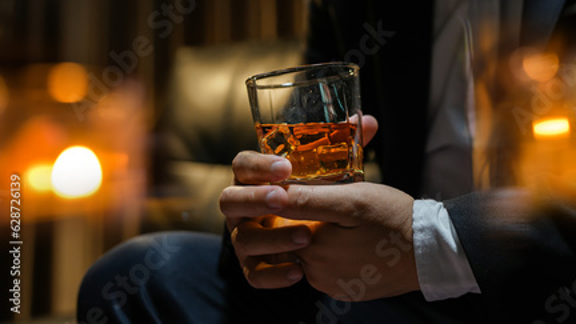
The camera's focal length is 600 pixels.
Input: At what distance from the camera does the glass of whiskey at x=311, y=120 appear?
A: 42.6 centimetres
B: 63.2 centimetres
C: 19.3 centimetres
D: 28.7 centimetres
Output: A: 42.6 centimetres
Input: What's the distance between the glass of whiskey at x=311, y=120 and the shirt cuff at x=439, y=254?
A: 31.1 centimetres
B: 14.5 centimetres
C: 45.5 centimetres
D: 21.2 centimetres
Output: B: 14.5 centimetres
Input: Where along the depth axis is the spot at pixel x=456, y=36, counting from the camera?
A: 30.8 centimetres
B: 45.1 centimetres
C: 65.9 centimetres
Output: C: 65.9 centimetres
Input: Next: depth of the spot at pixel x=398, y=70 minus depth of the spot at pixel x=282, y=196.
A: 11.6 centimetres
B: 50.5 centimetres
C: 105.2 centimetres
D: 24.2 centimetres
Output: D: 24.2 centimetres
Input: Is the shirt cuff at x=439, y=254 or the spot at pixel x=562, y=31 the nearer one?
A: the spot at pixel x=562, y=31
B: the shirt cuff at x=439, y=254
Output: B: the shirt cuff at x=439, y=254
Input: Determine the distance from the spot at pixel x=456, y=36 to the spot at pixel x=398, y=70.
A: 7.4 centimetres
B: 4.9 centimetres
Output: A: 7.4 centimetres
